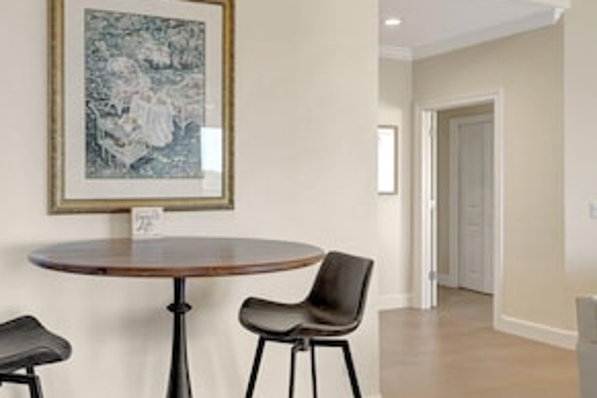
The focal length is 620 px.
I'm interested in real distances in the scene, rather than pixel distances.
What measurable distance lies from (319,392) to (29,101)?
6.32 ft

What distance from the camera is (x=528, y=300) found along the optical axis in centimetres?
511

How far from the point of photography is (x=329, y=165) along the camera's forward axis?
3111 millimetres

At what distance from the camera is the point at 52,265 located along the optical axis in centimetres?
175

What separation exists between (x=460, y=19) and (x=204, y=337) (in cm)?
340

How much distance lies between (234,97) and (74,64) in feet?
2.40

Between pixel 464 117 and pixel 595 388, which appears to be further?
pixel 464 117

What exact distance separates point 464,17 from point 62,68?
3.44 m

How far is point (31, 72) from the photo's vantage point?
2337 mm

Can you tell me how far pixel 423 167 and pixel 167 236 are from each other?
393 centimetres

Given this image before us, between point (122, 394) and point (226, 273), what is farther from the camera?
point (122, 394)

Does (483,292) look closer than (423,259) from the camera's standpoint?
No

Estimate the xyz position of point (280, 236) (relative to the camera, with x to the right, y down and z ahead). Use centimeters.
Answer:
(-10, 18, 298)

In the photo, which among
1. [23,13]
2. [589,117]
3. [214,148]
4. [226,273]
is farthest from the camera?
[589,117]

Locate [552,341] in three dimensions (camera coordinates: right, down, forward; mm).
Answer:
(1889, 1068, 4924)

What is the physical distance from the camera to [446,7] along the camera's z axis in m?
4.58

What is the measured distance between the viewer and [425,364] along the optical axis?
436cm

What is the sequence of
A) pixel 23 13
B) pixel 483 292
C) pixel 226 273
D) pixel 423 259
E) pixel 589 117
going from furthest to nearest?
pixel 483 292, pixel 423 259, pixel 589 117, pixel 23 13, pixel 226 273

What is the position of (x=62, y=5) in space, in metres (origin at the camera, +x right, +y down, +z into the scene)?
(-0.95, -0.78, 2.38)

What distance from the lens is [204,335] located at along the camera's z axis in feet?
9.15

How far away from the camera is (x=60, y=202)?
2394 mm

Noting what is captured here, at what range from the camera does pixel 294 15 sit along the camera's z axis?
9.81 ft

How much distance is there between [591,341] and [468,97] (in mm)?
3263
